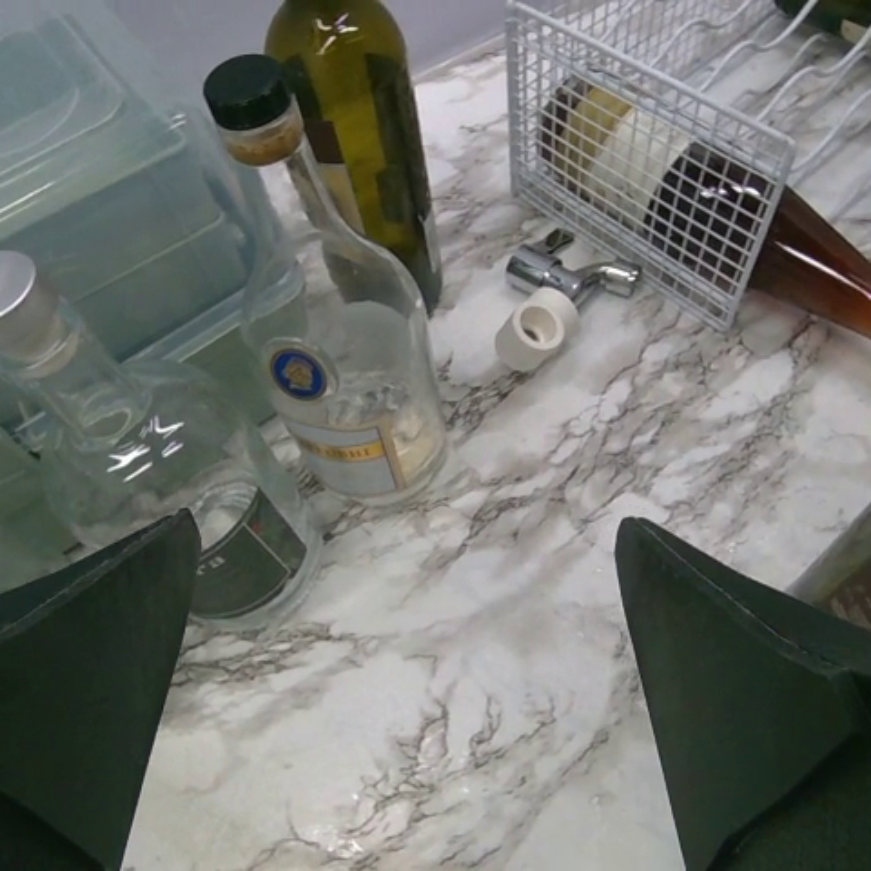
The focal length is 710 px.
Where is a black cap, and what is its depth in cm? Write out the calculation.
Pixel: (247, 95)
Endpoints: (209, 105), (285, 80)
Span in pixels = sqrt((285 - 209)^2 + (105 - 80)^2) = 80 px
Actual span: about 2.6 cm
Distance = focal length * actual span / span in pixels = 710 * 2.6 / 80 = 23.1 cm
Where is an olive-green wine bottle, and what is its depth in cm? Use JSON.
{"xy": [342, 49], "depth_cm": 34.1}
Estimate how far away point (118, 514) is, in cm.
30.2
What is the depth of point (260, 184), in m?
0.261
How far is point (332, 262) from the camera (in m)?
0.297
